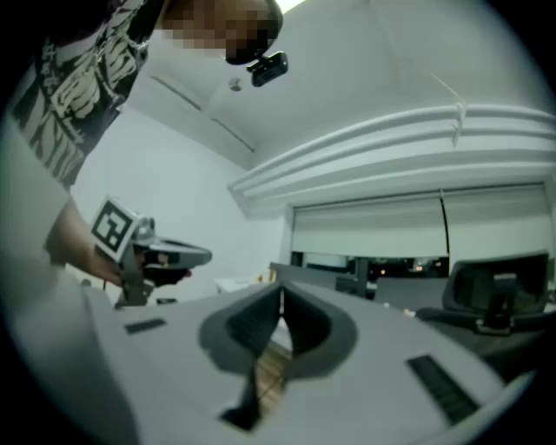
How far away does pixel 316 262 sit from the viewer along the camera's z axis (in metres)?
1.637

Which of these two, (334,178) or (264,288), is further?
(334,178)

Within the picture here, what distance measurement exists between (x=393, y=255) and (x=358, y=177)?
849 mm

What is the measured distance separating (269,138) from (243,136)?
53.7cm

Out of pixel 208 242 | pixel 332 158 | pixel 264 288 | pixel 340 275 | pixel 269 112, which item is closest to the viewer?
pixel 264 288

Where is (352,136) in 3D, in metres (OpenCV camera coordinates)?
(0.539, -0.632, 0.830)

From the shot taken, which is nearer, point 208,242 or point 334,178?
point 334,178

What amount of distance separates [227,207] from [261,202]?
21.49 inches

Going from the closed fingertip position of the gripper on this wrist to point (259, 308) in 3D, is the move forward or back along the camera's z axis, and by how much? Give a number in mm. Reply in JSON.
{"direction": "back", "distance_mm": 26}

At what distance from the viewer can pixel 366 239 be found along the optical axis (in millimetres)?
1188

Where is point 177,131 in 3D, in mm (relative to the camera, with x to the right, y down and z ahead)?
(-1473, -1238, 1361)

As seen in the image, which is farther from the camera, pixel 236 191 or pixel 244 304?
pixel 236 191

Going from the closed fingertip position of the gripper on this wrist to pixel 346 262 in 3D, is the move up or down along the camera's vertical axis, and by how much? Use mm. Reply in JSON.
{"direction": "down", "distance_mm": 449}

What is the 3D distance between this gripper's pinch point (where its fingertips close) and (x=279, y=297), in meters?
0.019

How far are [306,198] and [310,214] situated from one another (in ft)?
0.811

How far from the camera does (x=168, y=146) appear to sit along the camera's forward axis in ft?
4.084

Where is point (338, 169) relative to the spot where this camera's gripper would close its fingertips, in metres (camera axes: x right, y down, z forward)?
(0.594, -0.559, 1.139)

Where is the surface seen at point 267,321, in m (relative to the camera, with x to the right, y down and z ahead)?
(-0.012, 0.082, 0.089)

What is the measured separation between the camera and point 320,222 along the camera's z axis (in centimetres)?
158.1

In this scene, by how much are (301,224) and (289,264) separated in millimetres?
565

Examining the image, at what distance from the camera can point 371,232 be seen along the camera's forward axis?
117.0 centimetres

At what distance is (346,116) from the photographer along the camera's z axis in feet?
4.786

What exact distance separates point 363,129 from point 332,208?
0.939 m

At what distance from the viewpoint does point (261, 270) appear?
169.0cm

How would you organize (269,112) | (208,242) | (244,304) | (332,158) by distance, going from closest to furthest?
(244,304) → (332,158) → (208,242) → (269,112)

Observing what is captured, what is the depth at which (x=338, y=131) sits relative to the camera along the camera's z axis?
0.865m

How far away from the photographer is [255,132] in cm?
221.7
